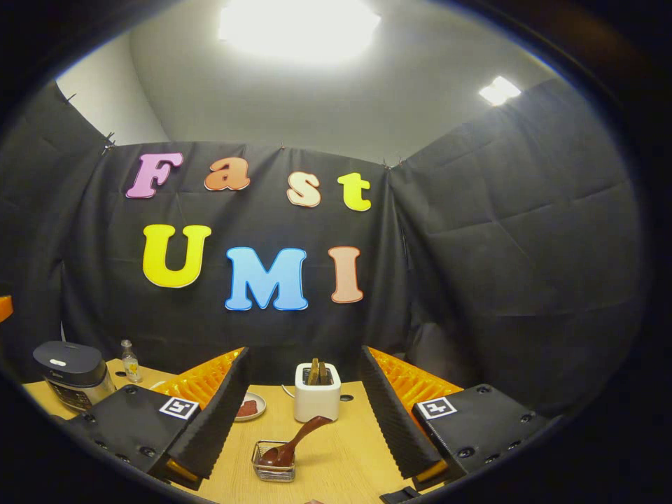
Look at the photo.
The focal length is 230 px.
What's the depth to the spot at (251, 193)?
108.8 centimetres
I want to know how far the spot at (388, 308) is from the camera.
112.6 centimetres
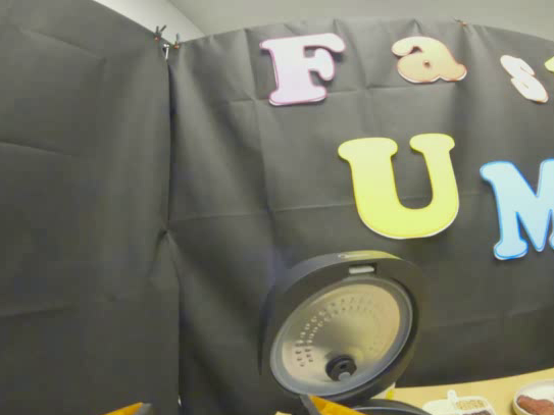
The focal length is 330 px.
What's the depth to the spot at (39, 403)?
41.7 centimetres
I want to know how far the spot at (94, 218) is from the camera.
71.7 centimetres
